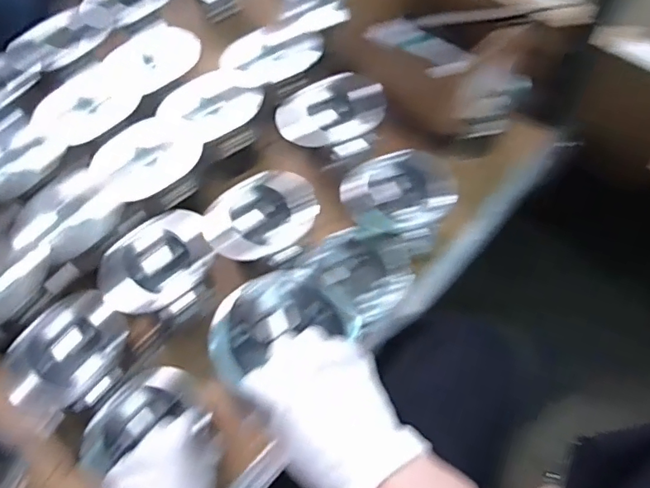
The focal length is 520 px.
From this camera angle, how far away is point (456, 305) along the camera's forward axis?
35.87 inches

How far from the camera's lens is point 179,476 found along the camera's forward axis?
0.452 meters

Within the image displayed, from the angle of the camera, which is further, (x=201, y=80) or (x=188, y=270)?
(x=201, y=80)

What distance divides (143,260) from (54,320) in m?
0.117

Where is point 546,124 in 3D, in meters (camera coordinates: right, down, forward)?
(0.317, -0.171, 0.748)

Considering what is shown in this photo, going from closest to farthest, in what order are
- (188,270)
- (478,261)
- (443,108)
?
(188,270) → (443,108) → (478,261)

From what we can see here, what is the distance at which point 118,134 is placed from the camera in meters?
0.702

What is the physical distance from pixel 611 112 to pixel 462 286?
359mm

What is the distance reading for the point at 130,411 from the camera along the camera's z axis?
0.534m

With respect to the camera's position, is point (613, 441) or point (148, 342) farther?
point (148, 342)

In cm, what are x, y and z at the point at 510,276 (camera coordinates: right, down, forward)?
(31.9, 5.6, 89.6)

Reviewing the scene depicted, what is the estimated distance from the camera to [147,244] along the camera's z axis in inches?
24.84

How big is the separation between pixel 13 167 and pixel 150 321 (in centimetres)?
28.1

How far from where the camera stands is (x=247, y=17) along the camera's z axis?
954mm

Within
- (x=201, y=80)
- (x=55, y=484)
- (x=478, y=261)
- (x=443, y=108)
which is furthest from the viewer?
(x=478, y=261)

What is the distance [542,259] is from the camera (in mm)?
877

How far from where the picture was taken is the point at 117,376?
59.1 cm

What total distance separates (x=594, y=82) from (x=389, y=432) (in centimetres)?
69.3

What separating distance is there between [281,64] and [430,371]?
0.494 m

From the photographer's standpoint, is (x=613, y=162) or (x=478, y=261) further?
(x=478, y=261)

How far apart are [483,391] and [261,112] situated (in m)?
0.453

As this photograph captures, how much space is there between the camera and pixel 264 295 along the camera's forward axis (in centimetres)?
43.8

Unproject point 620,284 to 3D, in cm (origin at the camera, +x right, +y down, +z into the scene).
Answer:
(46.5, 6.3, 81.9)
